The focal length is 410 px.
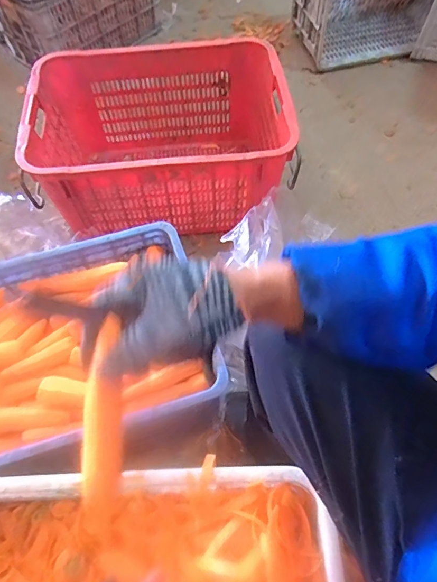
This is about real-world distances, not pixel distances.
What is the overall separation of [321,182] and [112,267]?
0.726 meters

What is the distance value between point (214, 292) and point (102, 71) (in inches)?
41.84

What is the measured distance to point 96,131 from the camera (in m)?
1.231

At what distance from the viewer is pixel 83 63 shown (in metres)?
1.082

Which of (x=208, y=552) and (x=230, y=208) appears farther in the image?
(x=230, y=208)

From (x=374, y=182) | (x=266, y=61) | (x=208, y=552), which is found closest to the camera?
(x=208, y=552)

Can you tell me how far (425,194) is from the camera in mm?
1223

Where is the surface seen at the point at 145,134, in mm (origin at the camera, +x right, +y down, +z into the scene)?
(-229, -491, 1279)

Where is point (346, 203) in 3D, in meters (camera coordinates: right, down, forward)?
(0.378, -0.258, 1.197)

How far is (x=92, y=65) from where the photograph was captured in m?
1.100

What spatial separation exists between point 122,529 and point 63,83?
1064 mm

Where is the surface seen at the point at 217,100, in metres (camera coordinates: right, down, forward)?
(-0.002, -0.568, 1.213)

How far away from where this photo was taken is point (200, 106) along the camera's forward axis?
123.1 centimetres

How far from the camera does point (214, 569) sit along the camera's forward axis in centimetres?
50.1

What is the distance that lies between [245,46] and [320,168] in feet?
1.353

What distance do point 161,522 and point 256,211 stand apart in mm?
592

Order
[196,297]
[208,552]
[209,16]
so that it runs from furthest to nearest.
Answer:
1. [209,16]
2. [208,552]
3. [196,297]

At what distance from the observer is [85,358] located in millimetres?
319

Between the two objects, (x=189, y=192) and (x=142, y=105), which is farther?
(x=142, y=105)

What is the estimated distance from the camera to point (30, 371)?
27.17 inches

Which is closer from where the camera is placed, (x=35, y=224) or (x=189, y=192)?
(x=189, y=192)

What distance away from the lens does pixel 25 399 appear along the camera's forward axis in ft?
2.259

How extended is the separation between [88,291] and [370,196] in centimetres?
85.6
